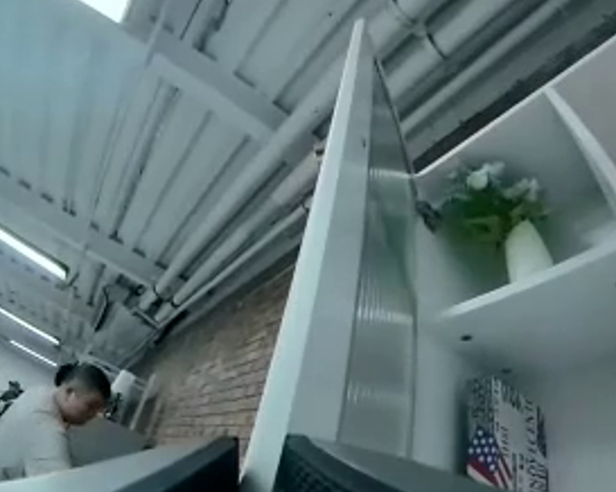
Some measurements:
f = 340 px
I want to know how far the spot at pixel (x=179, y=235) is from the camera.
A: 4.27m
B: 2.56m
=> B
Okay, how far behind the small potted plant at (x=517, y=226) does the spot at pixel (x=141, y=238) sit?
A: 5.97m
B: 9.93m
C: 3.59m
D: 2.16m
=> D
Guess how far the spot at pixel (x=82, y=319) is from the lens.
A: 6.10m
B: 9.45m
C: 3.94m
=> C
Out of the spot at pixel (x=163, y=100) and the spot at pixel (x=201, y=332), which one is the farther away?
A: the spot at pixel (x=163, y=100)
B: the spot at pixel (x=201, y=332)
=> B
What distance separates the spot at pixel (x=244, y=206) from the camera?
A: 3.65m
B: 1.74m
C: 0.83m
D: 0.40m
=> B
